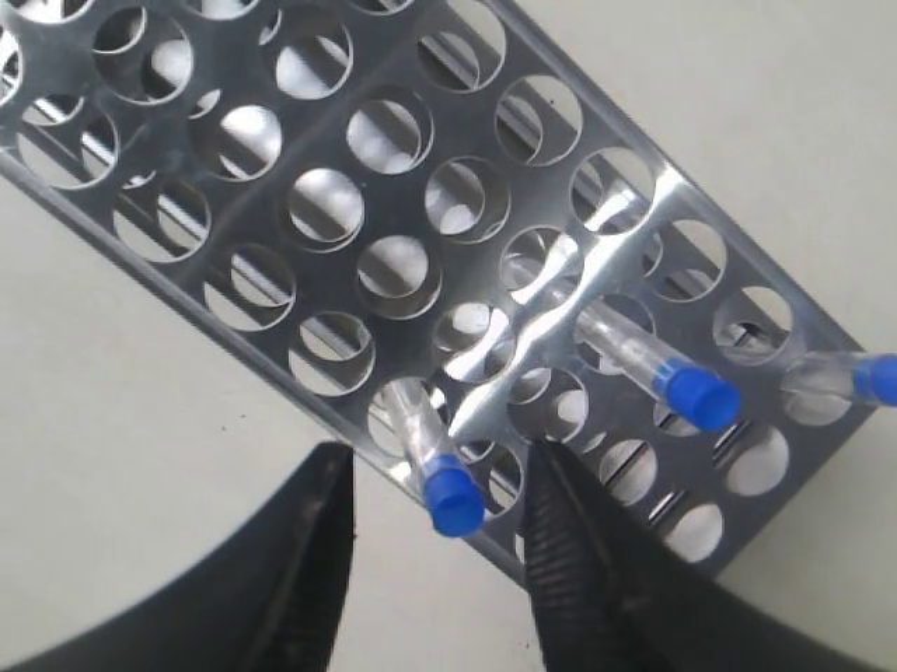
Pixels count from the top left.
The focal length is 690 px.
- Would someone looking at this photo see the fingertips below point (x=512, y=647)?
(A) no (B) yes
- (A)
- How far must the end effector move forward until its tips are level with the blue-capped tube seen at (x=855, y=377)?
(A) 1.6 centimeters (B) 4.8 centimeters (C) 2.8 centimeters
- (B)
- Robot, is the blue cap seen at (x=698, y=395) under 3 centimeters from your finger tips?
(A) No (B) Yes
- (A)
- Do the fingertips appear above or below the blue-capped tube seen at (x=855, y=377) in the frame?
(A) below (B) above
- (A)
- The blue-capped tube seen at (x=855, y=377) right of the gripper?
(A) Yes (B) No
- (A)
